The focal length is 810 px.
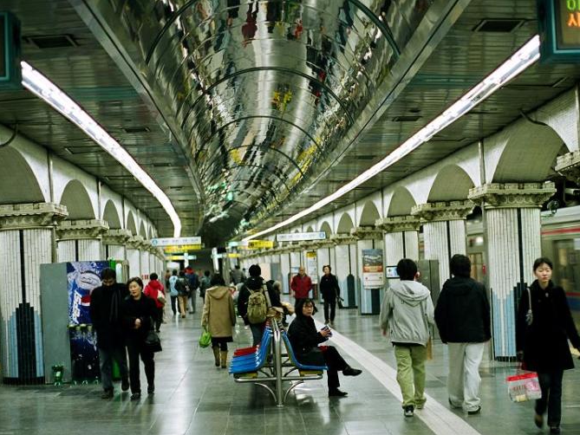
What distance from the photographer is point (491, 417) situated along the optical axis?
27.3 feet

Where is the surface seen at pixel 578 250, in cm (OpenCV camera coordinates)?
(583, 67, 1646)

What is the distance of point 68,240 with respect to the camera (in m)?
18.4

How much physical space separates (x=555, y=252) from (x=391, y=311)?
1046cm

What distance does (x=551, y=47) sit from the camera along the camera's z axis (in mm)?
5676

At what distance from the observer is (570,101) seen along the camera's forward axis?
10228 mm

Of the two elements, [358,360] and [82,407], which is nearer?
[82,407]

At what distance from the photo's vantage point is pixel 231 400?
389 inches

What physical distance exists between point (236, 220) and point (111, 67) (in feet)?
146

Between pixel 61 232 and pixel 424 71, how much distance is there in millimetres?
11721

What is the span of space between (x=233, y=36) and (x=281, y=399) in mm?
5968

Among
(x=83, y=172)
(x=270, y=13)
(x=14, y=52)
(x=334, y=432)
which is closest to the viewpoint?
(x=14, y=52)

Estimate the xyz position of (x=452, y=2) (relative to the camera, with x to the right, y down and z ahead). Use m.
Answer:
(1.29, -1.71, 6.46)

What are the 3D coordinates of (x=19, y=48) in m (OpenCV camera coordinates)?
(-2.00, -1.25, 6.03)

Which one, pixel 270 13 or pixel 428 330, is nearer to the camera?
pixel 428 330

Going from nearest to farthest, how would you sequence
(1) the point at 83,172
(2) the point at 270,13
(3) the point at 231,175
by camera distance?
(2) the point at 270,13
(1) the point at 83,172
(3) the point at 231,175

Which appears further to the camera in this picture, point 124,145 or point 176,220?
point 176,220

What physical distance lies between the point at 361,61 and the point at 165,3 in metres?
3.71

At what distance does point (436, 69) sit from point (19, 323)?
7623mm

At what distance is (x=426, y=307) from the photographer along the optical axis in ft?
28.0

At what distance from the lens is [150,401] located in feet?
33.1

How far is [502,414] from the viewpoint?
845 cm

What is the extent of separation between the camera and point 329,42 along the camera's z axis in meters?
12.7
